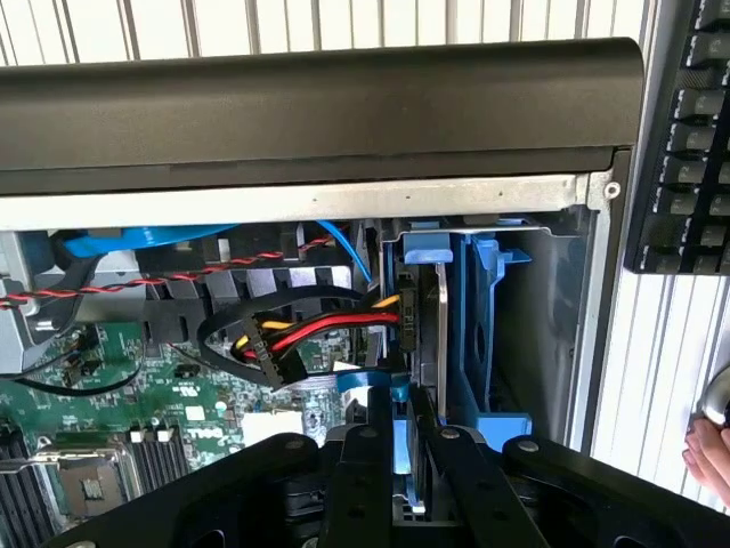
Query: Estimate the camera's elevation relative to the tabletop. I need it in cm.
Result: 31.0 cm
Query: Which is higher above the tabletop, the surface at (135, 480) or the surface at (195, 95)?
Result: The surface at (195, 95)
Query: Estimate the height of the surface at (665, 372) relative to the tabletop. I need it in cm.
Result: 0.0 cm
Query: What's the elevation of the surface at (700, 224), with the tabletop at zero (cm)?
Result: 3.2 cm
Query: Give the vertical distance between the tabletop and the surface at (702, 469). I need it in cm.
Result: 2.1 cm
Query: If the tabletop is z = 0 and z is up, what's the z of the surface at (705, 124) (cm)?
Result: 3.3 cm
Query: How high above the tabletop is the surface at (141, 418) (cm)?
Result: 2.2 cm
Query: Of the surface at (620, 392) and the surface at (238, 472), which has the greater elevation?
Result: The surface at (238, 472)
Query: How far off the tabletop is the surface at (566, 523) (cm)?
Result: 23.8 cm
